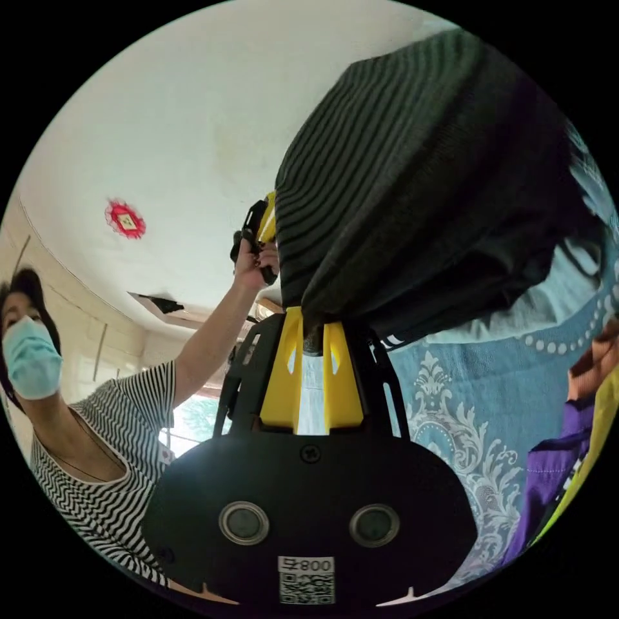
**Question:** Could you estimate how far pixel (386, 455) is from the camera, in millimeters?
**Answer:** Around 43 mm.

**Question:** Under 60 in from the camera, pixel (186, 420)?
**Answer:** No.

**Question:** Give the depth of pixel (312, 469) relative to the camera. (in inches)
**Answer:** Roughly 1.6 in from the viewpoint.

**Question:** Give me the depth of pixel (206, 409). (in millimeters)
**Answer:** It's roughly 3384 mm from the lens.

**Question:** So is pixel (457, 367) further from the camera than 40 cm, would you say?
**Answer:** No.

